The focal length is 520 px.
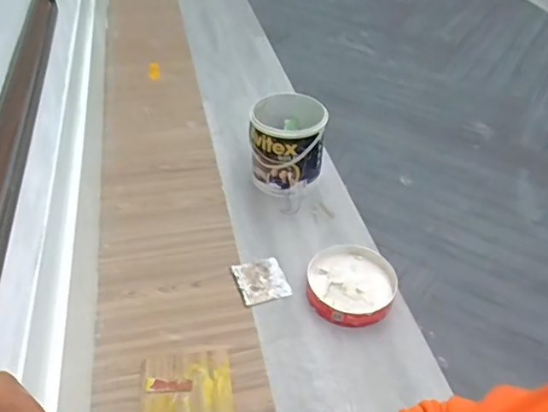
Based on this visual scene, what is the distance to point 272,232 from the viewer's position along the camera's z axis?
1172mm

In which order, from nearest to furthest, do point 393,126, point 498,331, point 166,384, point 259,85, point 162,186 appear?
point 166,384
point 498,331
point 162,186
point 393,126
point 259,85

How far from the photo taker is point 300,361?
3.038ft

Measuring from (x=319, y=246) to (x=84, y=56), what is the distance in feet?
2.666

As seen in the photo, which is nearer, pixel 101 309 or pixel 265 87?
pixel 101 309

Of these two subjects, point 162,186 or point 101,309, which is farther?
point 162,186

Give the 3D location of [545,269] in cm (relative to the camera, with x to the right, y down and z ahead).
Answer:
(57.2, 13.4, 109.2)

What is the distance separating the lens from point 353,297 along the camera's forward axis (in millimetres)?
1011

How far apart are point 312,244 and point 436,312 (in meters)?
0.302

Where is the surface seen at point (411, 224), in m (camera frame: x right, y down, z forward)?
(0.315, 0.042, 1.183)

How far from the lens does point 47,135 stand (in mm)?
882

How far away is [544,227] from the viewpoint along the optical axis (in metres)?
1.198

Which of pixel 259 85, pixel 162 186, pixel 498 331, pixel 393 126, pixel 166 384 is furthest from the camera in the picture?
pixel 259 85

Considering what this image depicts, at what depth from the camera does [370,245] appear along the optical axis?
1.163 metres

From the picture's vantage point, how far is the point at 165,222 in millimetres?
1211

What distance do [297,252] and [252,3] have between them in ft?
4.922

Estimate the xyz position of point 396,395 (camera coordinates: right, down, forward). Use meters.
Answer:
(0.209, 0.322, 0.881)

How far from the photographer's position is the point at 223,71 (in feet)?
5.765

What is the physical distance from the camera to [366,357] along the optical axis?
0.934m

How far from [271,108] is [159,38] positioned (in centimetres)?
92.0

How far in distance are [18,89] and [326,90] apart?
1033 millimetres

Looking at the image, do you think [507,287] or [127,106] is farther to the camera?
[127,106]

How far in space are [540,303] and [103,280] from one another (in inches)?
34.70
